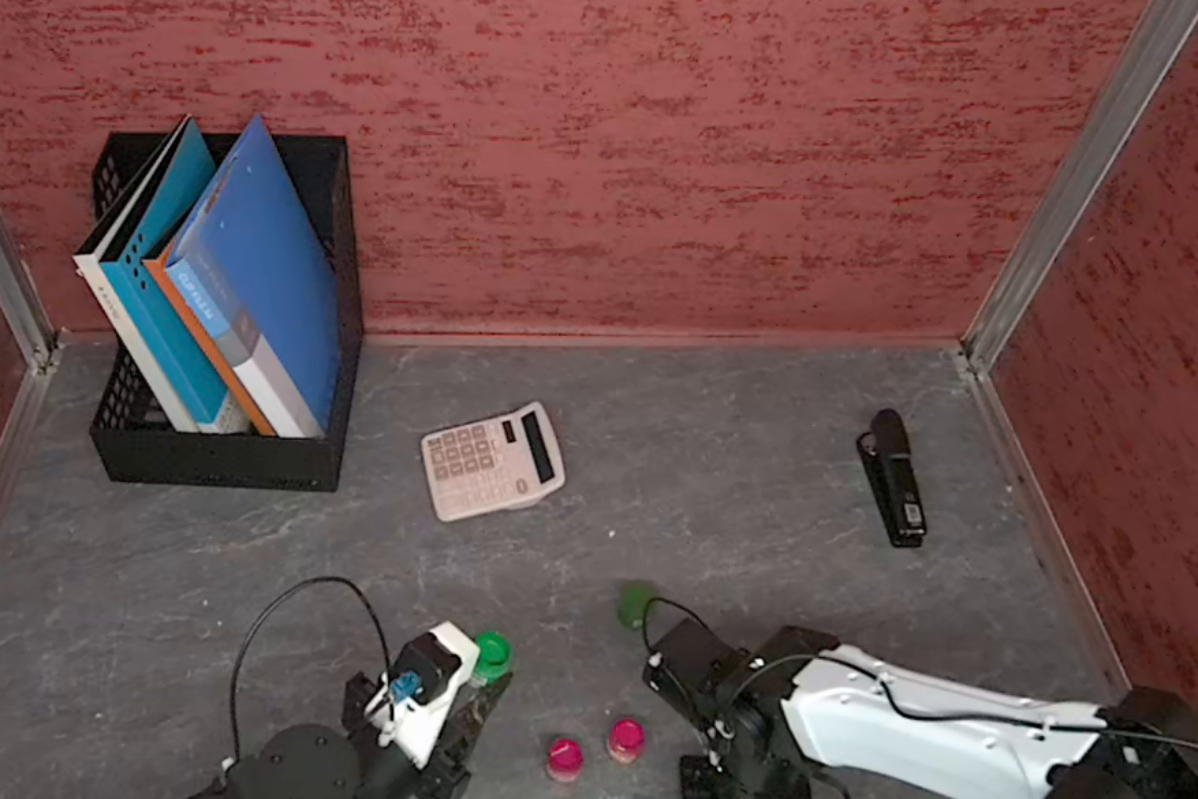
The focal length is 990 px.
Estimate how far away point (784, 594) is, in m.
1.01
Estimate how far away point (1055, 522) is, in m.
1.13
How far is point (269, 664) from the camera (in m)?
0.96
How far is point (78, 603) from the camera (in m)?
1.00
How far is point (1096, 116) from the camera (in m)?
1.00
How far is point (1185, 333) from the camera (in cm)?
92.8
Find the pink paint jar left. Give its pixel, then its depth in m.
(566, 760), 0.883 m
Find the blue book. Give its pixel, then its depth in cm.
(258, 272), 106.3 cm
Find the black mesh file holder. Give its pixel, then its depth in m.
(134, 424), 1.137 m
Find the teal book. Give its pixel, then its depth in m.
(183, 170), 0.964 m
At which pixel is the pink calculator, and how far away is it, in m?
(511, 459), 1.087 m
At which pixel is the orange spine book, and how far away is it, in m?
(160, 268), 0.878 m
